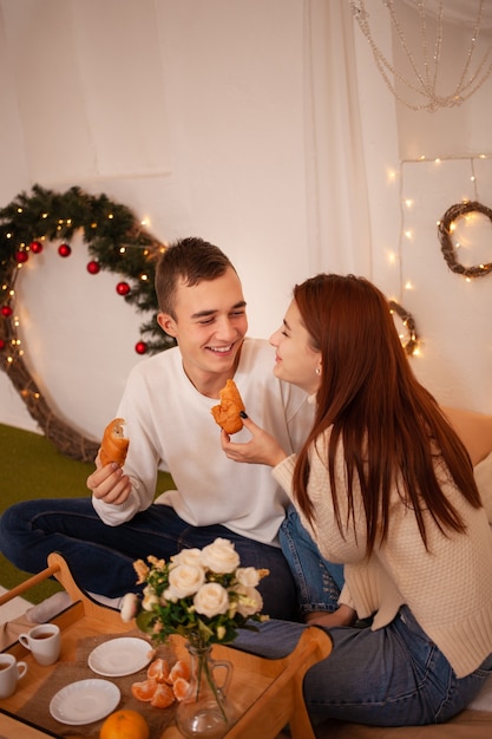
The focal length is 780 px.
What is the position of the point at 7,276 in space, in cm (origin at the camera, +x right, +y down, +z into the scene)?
(-159, -62, 520)

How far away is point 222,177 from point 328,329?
7.44ft

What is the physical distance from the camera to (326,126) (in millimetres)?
3311

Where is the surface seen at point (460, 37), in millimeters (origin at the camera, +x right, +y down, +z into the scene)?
(854, -1320, 3096)

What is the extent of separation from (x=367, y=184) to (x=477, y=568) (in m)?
1.95

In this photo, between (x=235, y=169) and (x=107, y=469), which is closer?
(x=107, y=469)

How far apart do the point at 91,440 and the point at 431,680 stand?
3550 millimetres

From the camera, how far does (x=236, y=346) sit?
2570mm

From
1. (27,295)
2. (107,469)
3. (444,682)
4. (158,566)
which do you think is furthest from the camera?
(27,295)

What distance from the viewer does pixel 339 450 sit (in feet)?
6.26

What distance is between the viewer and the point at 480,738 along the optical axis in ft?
6.12

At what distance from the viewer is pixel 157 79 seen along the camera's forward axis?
14.2 feet

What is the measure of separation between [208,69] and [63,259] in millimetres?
1656

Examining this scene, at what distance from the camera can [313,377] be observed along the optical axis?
2.18 metres

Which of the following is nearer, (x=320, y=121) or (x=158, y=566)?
(x=158, y=566)

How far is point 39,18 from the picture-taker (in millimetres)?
4691

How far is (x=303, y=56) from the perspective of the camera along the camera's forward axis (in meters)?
3.29

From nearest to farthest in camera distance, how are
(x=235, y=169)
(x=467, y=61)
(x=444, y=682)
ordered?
(x=444, y=682) < (x=467, y=61) < (x=235, y=169)

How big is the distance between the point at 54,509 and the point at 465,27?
7.78 ft

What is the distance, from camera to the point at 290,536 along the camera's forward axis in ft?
8.57

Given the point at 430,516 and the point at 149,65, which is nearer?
the point at 430,516

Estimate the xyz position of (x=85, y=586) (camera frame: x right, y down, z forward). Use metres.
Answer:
(-0.55, 0.74, 2.66)

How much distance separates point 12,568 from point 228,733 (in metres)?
2.41
